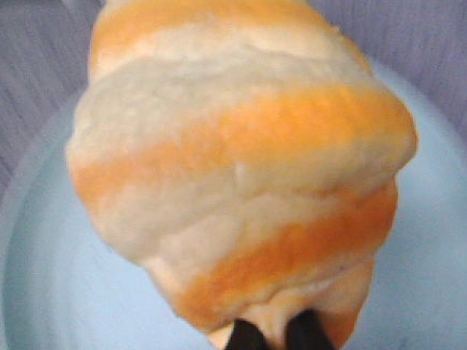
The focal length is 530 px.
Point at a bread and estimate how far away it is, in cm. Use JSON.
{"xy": [237, 150], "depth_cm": 10.9}
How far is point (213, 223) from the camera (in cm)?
11.2
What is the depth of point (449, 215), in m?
0.234
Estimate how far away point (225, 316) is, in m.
0.114
